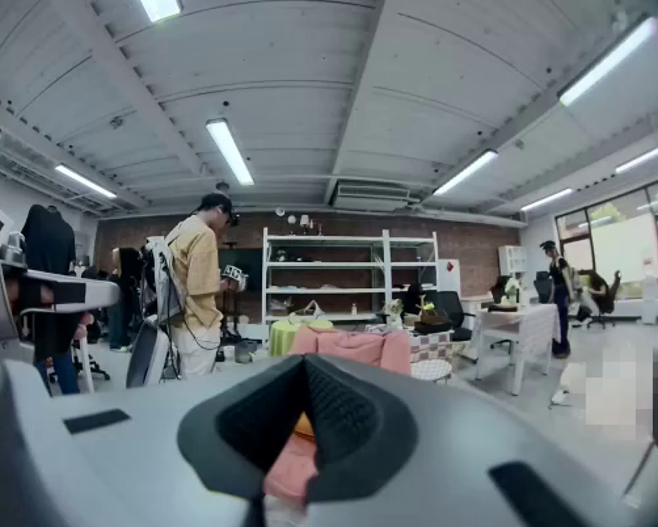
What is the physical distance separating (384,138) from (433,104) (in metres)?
0.728

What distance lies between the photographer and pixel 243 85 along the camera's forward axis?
129.7 cm

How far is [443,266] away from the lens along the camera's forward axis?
344.3cm

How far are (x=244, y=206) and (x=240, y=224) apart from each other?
0.359 m

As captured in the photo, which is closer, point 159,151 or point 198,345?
point 198,345

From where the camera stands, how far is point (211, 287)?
882 millimetres

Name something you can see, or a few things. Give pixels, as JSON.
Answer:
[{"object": "pillow", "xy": [300, 426]}]

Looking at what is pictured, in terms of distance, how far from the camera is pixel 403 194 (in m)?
3.301

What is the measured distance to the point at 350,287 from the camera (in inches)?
141.59

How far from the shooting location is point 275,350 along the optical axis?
5.586 feet

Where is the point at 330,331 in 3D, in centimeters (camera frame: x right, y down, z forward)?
(1.6, 40.4, 116.5)

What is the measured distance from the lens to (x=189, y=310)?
0.851 meters

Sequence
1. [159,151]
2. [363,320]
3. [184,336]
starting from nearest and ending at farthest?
[184,336] < [159,151] < [363,320]

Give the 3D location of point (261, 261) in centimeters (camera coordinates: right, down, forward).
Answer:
(-111.6, -2.7, 317.3)

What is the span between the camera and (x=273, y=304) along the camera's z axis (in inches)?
118.62

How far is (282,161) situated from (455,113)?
2.299 m

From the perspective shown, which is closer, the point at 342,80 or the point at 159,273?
the point at 159,273

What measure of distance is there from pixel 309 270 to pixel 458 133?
119.61 inches
